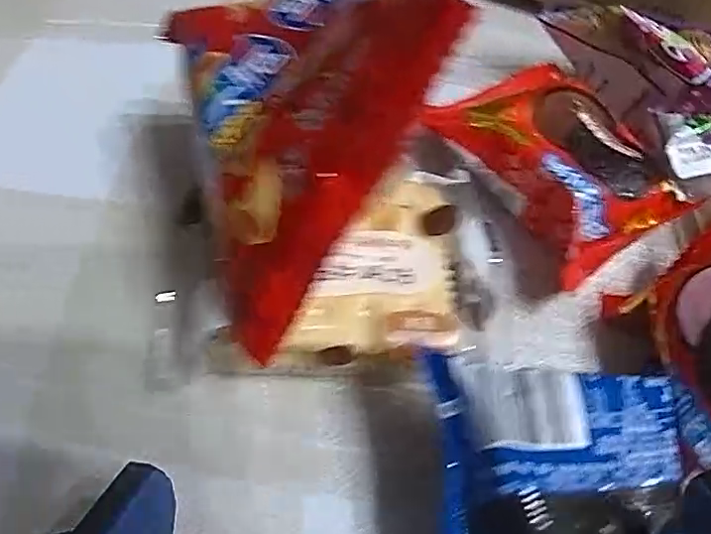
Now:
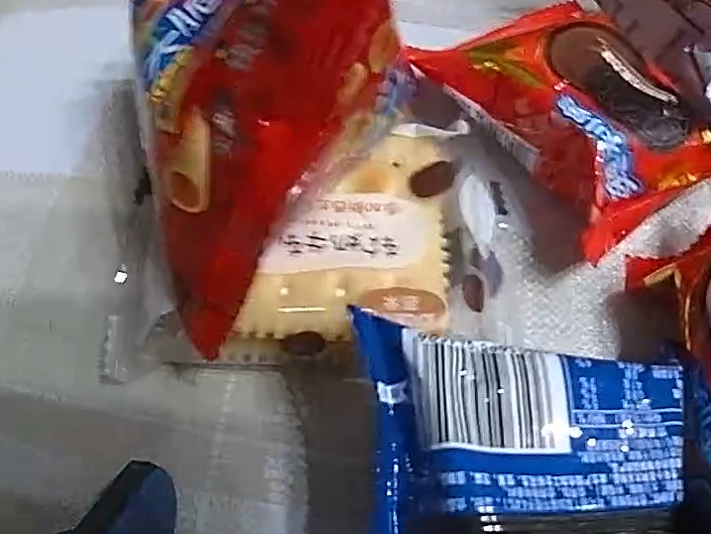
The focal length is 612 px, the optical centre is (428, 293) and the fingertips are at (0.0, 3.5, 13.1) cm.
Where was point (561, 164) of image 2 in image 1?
[543, 209]
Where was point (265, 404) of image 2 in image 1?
[298, 405]
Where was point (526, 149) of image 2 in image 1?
[514, 196]
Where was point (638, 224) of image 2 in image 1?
[606, 260]
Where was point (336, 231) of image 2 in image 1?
[361, 262]
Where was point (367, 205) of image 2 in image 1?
[385, 241]
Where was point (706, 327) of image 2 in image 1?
[678, 333]
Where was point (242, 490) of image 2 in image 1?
[275, 478]
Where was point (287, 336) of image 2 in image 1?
[323, 350]
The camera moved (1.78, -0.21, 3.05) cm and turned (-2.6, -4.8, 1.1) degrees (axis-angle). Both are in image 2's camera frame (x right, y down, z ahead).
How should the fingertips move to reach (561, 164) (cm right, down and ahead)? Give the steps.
Match in image 1: (543, 209)
Lens distortion: small
Corrected for the turn = (543, 209) rotated by (2.6, 4.8, -1.1) degrees = (596, 176)
Shift in x = 596 - 561 = 35 px
Pixels from centre = 596 - 428 = 168 px
Depth = (focal length * move right - pixels from centre * move ahead) / shift = (612 * 1.78 - 168 * 3.05) / 35 = (1089.36 - 512.4) / 35 = 576.96 / 35 = 16.5 cm
Right of the camera: about 3.7 cm
Down from the camera: about -3.6 cm
From the fingertips = (right, down, depth) - fingertips = (3.7, -3.6, 16.5) - (0.0, 3.5, 13.1) = (3.7, -7.1, 3.4) cm
Between the fingers? no
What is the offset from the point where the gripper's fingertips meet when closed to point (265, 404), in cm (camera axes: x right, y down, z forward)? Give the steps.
Match in image 1: (298, 405)
Lens distortion: small
Corrected for the turn = (298, 405) rotated by (2.6, 4.8, -1.1) degrees = (353, 377)
Shift in x = 353 - 265 = 88 px
Pixels from centre = 353 - 428 = -75 px
Depth = (focal length * move right - pixels from centre * move ahead) / shift = (612 * 1.78 - (-75) * 3.05) / 88 = (1089.36 - (-228.75)) / 88 = 1318.11 / 88 = 15.0 cm
Right of the camera: about -4.2 cm
Down from the camera: about 2.8 cm
From the fingertips = (right, down, depth) - fingertips = (-4.2, 2.8, 15.0) - (0.0, 3.5, 13.1) = (-4.2, -0.7, 1.9) cm
Between the fingers? no
